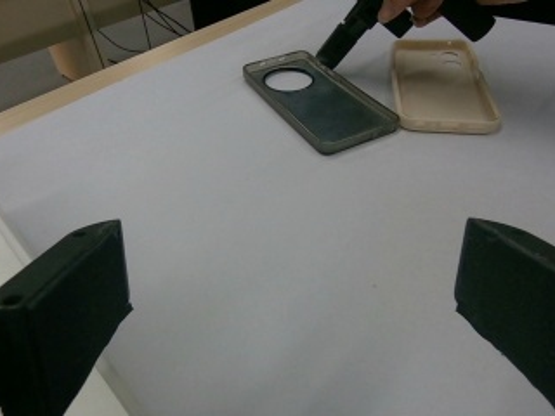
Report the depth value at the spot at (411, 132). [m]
approx. 0.324 meters
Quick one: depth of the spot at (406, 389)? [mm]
approx. 176 millimeters
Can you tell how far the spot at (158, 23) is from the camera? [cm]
approx. 181.7 centimeters
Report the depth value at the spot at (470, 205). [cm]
approx. 26.1 centimeters
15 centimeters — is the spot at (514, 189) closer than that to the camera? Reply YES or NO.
NO
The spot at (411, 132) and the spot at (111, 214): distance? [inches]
approx. 9.8 inches
